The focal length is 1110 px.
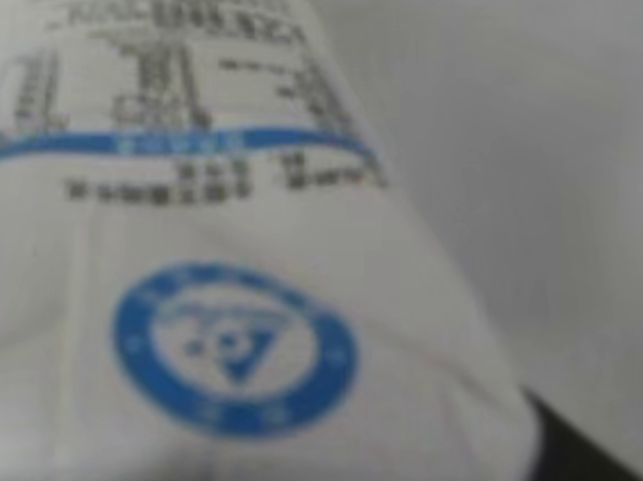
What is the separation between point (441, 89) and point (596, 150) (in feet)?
0.078

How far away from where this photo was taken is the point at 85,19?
110 millimetres

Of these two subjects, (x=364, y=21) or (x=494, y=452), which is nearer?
(x=494, y=452)

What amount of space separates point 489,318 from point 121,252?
0.355 ft

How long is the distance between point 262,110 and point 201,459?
0.040 meters

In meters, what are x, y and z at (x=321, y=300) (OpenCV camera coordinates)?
(0.000, 0.004, 0.075)

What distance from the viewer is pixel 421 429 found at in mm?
69

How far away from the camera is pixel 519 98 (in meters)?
0.159

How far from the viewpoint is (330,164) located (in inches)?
3.55

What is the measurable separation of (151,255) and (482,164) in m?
0.095

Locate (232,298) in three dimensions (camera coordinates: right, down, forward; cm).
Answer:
(-0.6, 0.4, 7.4)

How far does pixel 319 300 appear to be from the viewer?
0.075 m

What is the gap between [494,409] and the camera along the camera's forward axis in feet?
0.239

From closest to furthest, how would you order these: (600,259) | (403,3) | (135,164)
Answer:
(135,164)
(403,3)
(600,259)

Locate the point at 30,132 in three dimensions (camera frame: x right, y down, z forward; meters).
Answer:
(-0.024, -0.009, 0.089)

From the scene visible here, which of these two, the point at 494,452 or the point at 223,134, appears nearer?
the point at 494,452

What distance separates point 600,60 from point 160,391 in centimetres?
10.7

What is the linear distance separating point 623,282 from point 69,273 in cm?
11.7

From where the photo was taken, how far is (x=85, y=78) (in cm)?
9.8

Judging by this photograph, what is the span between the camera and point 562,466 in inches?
3.27

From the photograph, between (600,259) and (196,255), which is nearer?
(196,255)

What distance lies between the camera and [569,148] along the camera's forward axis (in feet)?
0.535

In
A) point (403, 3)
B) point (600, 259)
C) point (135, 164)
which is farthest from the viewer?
point (600, 259)
